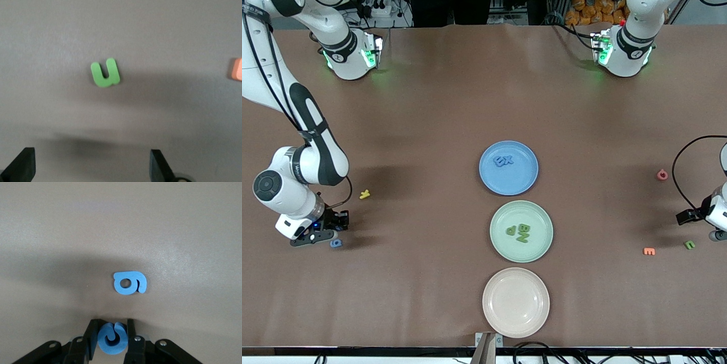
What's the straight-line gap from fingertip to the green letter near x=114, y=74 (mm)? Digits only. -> 75
